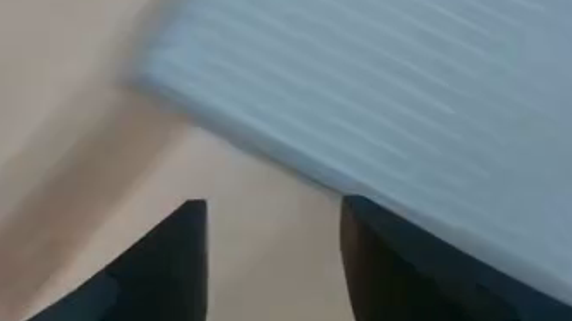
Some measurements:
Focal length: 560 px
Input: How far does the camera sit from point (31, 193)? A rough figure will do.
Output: Approximately 20 centimetres
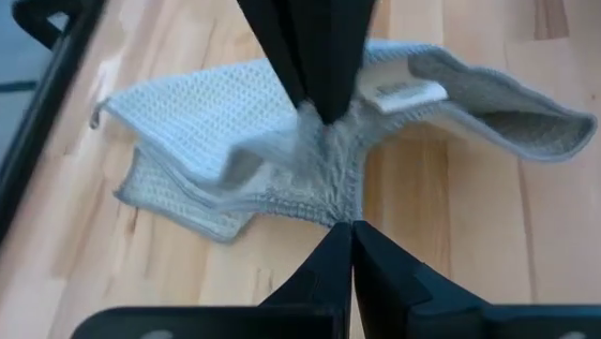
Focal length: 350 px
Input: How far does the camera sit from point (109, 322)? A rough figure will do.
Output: Approximately 4 centimetres
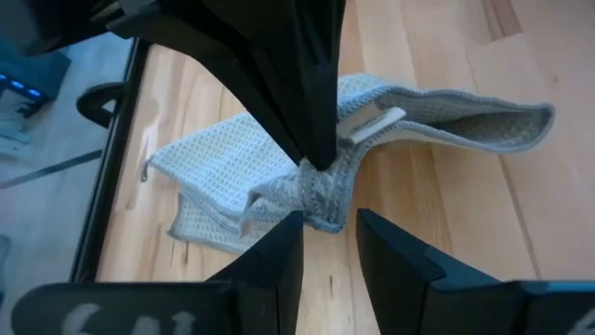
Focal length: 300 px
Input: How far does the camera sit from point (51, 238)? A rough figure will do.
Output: Approximately 200 centimetres
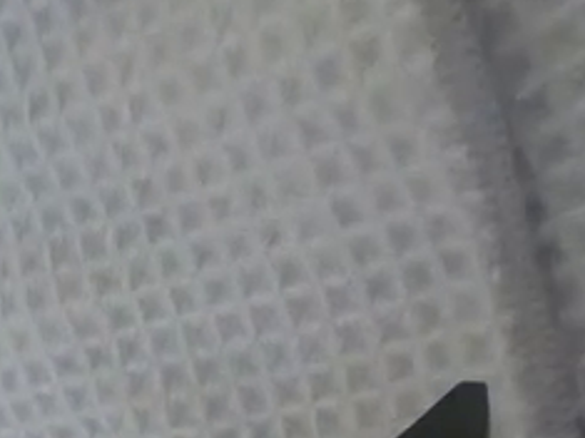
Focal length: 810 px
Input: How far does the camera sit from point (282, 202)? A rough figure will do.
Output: Approximately 14 centimetres
